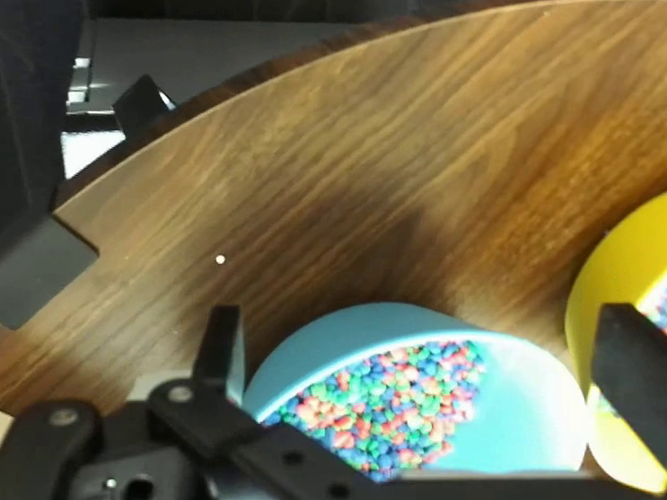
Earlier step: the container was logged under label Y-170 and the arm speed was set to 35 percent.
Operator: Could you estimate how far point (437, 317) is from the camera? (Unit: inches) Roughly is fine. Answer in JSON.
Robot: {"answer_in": 11}
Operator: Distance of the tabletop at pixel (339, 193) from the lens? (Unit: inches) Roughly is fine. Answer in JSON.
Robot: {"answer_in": 11}
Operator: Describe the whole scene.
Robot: A brown wood-grain table with a curved edge fills most of the view, with a dark area beyond it. A light blue bowl partly filled with small multicoloured pieces sits near the bottom, and a yellow container is partly visible at the right. Black gripper parts reach in from the bottom and right edges.
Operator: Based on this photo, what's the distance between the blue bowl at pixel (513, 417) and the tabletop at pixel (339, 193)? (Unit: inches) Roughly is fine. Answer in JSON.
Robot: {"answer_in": 6}
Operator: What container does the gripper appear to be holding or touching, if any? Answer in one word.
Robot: Bowl
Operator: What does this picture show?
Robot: A black gripper is over a wooden tabletop, near a light blue bowl of small colourful beads and a yellow container.
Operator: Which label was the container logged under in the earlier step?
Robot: Label Y-170
